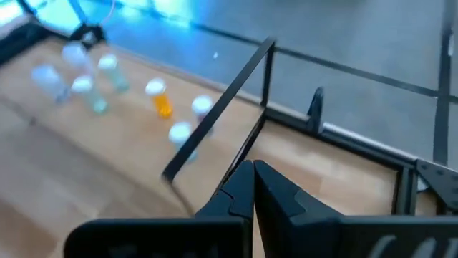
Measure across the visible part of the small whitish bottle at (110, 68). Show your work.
Actual size ≈ 6.8 cm
Edges: (104, 55), (120, 92)
Apparent size = √((120 − 104)² + (92 − 55)²) = 40 px
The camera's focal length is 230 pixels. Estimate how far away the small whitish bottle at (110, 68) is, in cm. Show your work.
Depth = focal length × actual size / apparent size = 230 × 6.8 / 40 = 39.1 cm
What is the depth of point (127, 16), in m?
2.305
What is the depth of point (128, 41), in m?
2.065
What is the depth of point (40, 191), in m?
0.363
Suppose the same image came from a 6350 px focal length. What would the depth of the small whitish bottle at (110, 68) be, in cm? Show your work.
Depth = focal length × actual size / apparent size = 6350 × 6.8 / 40 = 1079.5 cm
